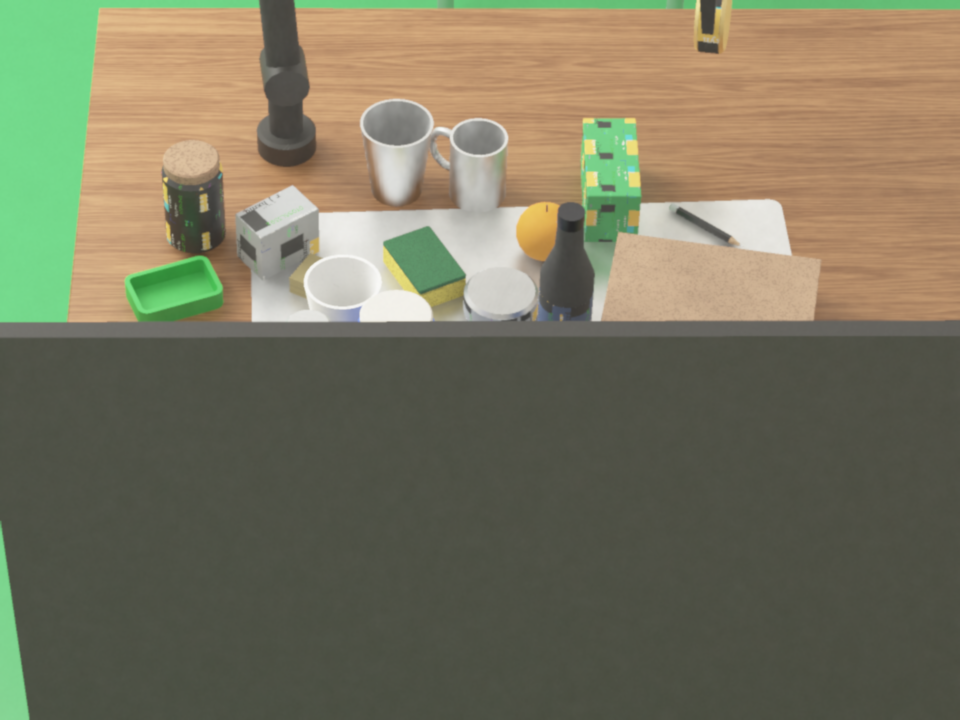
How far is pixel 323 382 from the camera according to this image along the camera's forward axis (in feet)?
8.759

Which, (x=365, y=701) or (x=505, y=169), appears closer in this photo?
(x=365, y=701)

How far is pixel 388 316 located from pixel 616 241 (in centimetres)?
38.2

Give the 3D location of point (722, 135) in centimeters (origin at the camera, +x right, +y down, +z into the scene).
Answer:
(29.6, -27.4, 354.8)

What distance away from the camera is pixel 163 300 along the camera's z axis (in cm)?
332.3

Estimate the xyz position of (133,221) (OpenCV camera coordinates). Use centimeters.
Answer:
(-40.8, -16.3, 341.8)

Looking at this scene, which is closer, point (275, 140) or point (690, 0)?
point (275, 140)

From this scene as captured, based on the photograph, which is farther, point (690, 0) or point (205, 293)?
point (690, 0)

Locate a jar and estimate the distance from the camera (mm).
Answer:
(193, 197), 3311 mm

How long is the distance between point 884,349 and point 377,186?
936mm

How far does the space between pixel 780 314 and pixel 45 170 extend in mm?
1702

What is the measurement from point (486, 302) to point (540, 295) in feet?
0.384

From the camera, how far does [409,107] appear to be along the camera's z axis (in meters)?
3.421

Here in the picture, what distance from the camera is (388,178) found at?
11.176 ft

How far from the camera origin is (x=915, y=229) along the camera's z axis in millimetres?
3439

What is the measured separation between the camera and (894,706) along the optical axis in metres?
3.045

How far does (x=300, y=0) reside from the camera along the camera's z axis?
4900mm

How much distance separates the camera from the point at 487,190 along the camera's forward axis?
11.216 feet

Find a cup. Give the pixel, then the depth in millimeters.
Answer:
(396, 149), 3364 millimeters
